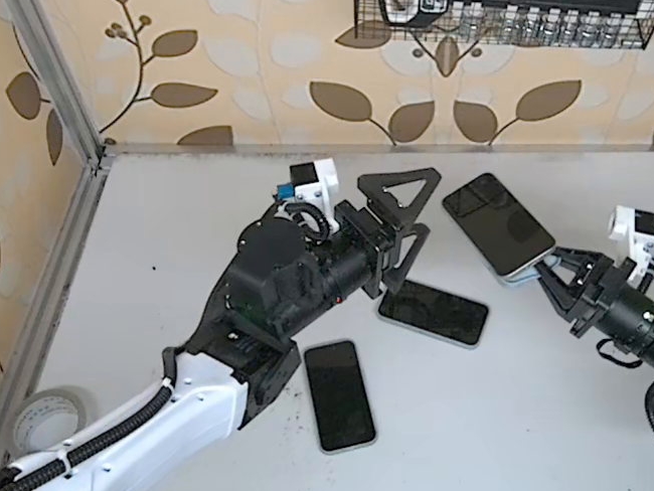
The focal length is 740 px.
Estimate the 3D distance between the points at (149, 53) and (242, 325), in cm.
63.5
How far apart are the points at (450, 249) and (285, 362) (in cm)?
23.7
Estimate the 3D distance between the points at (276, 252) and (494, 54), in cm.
64.3
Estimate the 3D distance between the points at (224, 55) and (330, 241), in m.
0.547
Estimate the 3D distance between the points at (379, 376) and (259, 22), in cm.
53.4
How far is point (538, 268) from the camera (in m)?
0.767
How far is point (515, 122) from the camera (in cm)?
122.6
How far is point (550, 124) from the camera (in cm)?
122.5
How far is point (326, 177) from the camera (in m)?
0.735
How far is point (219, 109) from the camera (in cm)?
120.0
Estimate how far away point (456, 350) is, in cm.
99.0
